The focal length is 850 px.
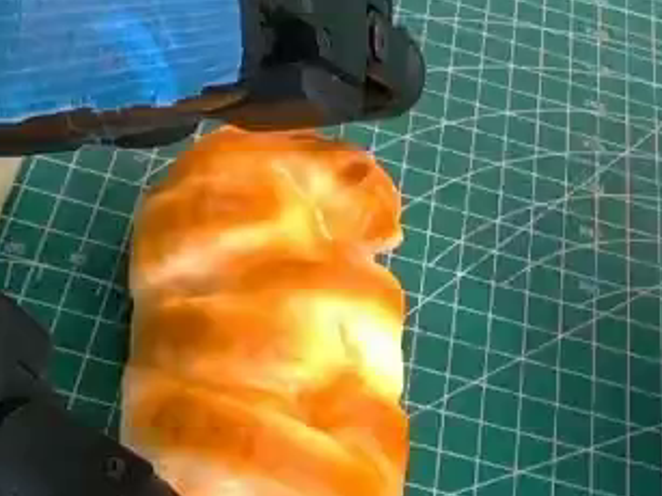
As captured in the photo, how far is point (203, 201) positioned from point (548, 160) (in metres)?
0.124

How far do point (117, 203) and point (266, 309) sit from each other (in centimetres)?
7.1

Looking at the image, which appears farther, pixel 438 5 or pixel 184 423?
pixel 438 5

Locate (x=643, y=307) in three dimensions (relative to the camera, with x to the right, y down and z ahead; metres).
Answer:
(0.085, 0.016, 0.241)

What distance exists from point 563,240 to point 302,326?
0.108m

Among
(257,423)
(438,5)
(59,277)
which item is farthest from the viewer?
(438,5)

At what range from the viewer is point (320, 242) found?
176 millimetres

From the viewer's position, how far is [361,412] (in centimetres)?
16.1

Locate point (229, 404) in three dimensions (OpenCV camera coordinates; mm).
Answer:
(-18, 28, 151)

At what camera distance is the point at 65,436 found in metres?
0.093

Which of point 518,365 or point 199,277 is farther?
point 518,365

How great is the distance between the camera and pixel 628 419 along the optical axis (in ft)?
0.735

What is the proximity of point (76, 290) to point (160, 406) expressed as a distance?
6.1 centimetres

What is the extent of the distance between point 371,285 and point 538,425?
7.1 cm

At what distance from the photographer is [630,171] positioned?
0.263 metres

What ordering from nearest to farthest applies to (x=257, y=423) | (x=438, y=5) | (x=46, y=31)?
(x=46, y=31) → (x=257, y=423) → (x=438, y=5)

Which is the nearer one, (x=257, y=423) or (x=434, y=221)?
(x=257, y=423)

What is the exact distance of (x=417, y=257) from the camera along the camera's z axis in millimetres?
230

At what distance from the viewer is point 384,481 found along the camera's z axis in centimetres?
15.7

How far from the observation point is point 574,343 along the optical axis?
23.1cm

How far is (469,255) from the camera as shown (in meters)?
0.235

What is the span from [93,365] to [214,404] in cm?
5.7

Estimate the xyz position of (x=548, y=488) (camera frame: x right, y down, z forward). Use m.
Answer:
(0.052, 0.058, 0.210)
